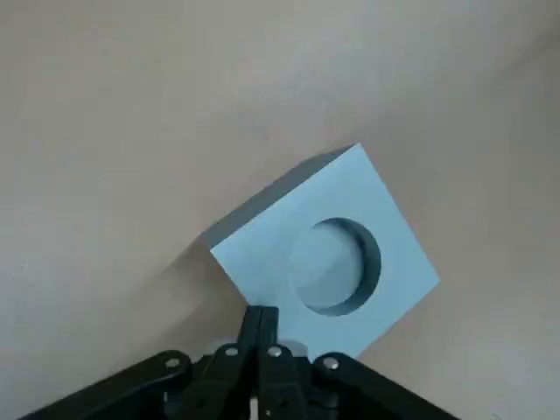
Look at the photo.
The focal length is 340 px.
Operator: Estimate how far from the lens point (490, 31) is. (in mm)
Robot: approx. 276 millimetres
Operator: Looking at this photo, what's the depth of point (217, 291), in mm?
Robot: approx. 235 millimetres
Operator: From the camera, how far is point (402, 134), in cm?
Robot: approx. 26.2 centimetres
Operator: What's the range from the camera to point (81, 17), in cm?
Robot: approx. 20.4 centimetres
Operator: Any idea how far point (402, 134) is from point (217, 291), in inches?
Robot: approx. 7.2 inches
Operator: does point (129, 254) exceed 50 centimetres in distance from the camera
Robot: nope
